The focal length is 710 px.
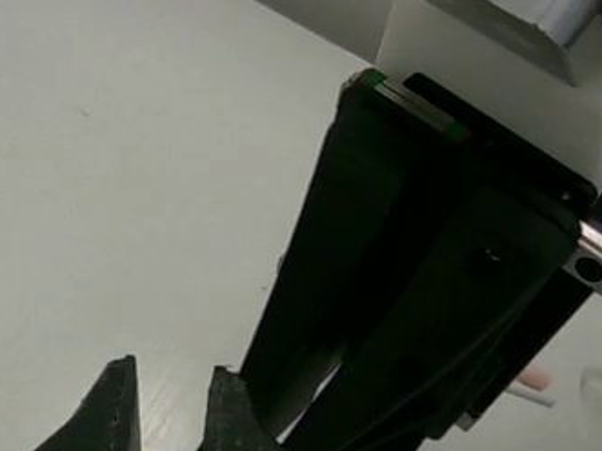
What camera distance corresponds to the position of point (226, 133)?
60.8 centimetres

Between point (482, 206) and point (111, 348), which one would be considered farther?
point (111, 348)

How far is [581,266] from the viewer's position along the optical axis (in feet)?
0.547

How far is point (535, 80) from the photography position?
0.154 meters

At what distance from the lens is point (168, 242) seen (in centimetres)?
50.9

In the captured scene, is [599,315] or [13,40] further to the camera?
[599,315]

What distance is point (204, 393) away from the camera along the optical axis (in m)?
0.441

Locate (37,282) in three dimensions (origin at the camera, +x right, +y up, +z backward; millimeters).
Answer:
(-171, -37, -444)

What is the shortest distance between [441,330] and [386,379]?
0.020 metres

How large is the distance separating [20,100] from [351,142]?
17.53 inches

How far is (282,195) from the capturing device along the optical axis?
0.586 metres

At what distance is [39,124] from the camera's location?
533mm

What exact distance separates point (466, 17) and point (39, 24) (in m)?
0.541

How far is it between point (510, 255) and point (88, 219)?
39.1 cm

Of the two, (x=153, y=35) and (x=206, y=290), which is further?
(x=153, y=35)

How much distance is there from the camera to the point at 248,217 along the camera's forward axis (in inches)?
21.91

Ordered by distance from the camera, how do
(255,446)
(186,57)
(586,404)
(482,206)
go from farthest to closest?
(186,57)
(586,404)
(482,206)
(255,446)

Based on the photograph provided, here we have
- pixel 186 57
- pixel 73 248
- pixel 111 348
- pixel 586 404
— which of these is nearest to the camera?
pixel 111 348

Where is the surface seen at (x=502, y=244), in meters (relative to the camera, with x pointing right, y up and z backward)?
(0.041, -0.004, -0.154)

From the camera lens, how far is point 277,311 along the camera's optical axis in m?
0.185

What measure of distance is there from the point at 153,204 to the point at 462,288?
0.395m

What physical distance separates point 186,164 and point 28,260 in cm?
16.2

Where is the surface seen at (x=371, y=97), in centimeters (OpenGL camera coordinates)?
(1.6, 2.9, -17.1)
